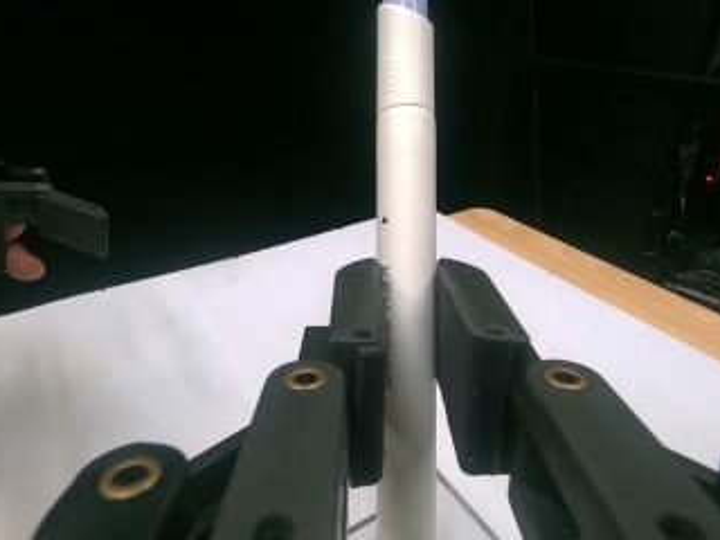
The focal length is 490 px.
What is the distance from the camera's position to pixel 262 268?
49.3 centimetres

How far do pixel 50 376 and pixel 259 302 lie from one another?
0.17 m

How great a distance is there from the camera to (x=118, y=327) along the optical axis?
40.8cm

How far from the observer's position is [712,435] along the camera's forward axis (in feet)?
1.00

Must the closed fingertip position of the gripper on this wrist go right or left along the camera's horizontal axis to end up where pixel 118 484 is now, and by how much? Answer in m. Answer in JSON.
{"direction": "left", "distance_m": 0.034}

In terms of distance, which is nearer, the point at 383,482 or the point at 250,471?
the point at 250,471

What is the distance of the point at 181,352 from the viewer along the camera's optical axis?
0.38 metres

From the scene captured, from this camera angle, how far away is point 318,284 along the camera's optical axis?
46.7cm

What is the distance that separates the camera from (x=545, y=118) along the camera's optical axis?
1.46m

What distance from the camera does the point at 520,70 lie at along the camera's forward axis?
52.35 inches

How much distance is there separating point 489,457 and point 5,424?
0.35 metres

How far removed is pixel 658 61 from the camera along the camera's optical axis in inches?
59.57

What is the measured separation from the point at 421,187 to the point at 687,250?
209.8 centimetres

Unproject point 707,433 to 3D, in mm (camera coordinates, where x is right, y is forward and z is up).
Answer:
(216, 305, -102)

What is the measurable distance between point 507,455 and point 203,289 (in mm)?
420

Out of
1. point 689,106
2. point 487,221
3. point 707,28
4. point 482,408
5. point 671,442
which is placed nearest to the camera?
point 482,408

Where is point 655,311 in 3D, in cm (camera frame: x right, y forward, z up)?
(27.3, 45.2, -3.8)

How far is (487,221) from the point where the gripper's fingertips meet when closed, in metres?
0.55

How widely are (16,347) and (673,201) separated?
1855 millimetres

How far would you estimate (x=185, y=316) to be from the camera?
0.42 meters

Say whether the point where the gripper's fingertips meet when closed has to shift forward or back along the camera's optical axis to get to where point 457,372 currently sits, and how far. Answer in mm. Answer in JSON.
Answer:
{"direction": "back", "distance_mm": 34}

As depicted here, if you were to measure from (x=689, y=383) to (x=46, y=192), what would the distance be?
16.65 inches

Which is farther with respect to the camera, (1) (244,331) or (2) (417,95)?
(1) (244,331)

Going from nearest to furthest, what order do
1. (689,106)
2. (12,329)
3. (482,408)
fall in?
(482,408) < (12,329) < (689,106)

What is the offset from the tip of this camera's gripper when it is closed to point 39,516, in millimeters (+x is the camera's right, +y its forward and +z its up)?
(-180, 147, -126)

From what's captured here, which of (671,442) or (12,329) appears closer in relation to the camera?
(671,442)

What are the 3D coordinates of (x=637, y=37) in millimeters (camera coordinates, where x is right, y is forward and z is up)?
(876, 1540, 736)
